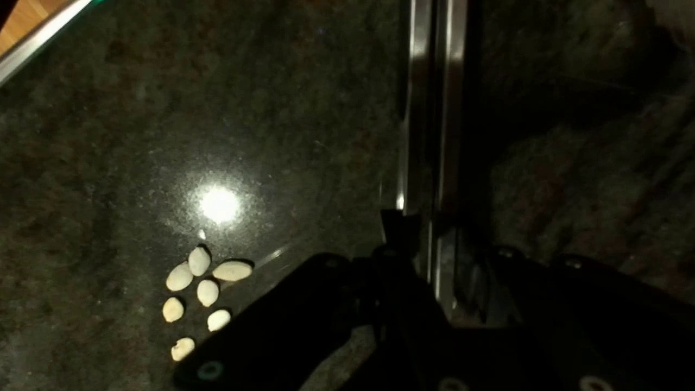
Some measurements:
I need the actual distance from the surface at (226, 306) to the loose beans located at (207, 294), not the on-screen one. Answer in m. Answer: 0.014 meters
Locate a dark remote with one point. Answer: This image doesn't seem to have a dark remote in it.
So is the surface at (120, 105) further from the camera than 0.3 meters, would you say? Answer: no
